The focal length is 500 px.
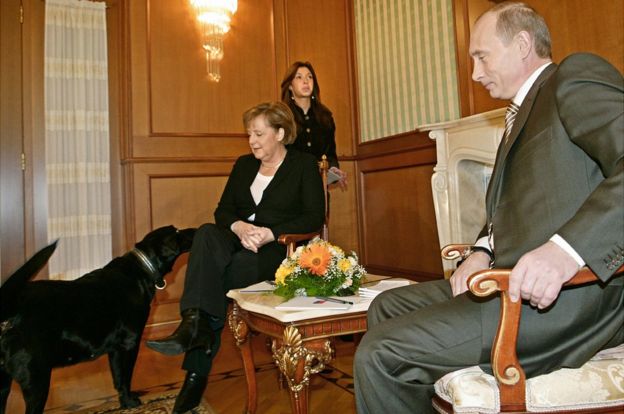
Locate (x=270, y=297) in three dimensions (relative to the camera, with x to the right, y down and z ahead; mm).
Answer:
(-168, 365, 2033)

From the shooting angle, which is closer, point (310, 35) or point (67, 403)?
point (67, 403)

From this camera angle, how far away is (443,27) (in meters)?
3.76

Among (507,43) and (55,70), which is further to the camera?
(55,70)

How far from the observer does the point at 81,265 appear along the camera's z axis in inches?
155

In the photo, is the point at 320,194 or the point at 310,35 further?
the point at 310,35

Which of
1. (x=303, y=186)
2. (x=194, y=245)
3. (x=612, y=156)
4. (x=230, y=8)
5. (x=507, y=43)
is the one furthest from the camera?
(x=230, y=8)

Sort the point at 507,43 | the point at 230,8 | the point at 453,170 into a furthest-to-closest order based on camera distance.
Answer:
the point at 230,8
the point at 453,170
the point at 507,43

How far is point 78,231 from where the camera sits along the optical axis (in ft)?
13.0

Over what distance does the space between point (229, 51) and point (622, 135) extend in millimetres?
3765

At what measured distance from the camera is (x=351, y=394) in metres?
2.34

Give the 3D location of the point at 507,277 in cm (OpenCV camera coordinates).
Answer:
(41, 15, 106)

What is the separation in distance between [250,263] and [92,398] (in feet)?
3.38

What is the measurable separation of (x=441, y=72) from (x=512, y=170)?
2732 mm

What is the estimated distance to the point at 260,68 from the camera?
443 cm

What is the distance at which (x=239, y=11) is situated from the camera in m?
4.37

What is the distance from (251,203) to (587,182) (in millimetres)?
1979

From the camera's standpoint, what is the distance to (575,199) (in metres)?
1.14

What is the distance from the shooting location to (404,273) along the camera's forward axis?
4.20 meters

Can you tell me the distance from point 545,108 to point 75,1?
156 inches

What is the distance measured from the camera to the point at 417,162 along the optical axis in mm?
3996

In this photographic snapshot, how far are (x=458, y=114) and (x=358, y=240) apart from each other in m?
1.57

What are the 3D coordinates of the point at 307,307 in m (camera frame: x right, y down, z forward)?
(-0.02, 0.36, 1.78)
